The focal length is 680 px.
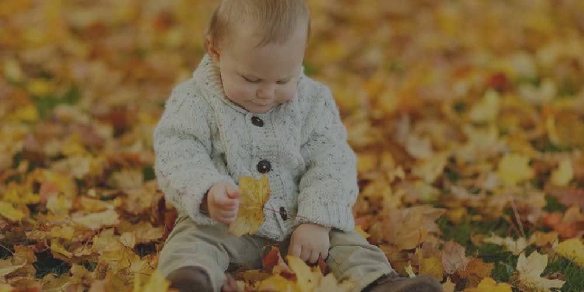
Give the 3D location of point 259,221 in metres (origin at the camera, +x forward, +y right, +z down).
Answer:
(2.07, -0.10, 0.23)

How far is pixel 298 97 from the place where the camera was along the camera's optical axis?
2.26 m

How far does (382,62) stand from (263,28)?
283 cm

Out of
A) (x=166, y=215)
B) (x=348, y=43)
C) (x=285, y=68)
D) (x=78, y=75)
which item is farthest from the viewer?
(x=348, y=43)

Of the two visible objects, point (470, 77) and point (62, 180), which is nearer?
point (62, 180)

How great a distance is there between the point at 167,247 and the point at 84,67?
2.48 m

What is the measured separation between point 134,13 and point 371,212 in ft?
10.7

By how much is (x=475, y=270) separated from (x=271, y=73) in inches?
37.2

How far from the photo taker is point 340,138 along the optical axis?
7.65ft

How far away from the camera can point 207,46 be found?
2170 mm

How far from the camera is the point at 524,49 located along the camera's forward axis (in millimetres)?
4773

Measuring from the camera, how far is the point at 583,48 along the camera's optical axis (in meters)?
4.67

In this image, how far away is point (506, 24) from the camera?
5262 mm

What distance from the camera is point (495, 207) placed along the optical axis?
9.12 ft

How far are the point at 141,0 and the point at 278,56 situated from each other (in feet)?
12.8

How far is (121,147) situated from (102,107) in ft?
1.66

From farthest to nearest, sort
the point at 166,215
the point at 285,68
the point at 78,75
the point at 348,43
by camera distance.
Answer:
1. the point at 348,43
2. the point at 78,75
3. the point at 166,215
4. the point at 285,68

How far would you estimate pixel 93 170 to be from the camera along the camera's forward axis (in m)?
2.90

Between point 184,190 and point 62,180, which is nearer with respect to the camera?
point 184,190

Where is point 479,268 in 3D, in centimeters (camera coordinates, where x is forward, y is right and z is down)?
(224, 62, 40)

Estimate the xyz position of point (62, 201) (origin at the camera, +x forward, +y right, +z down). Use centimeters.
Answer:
(263, -89, 21)

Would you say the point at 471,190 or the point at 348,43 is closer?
the point at 471,190

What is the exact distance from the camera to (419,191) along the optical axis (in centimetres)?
288
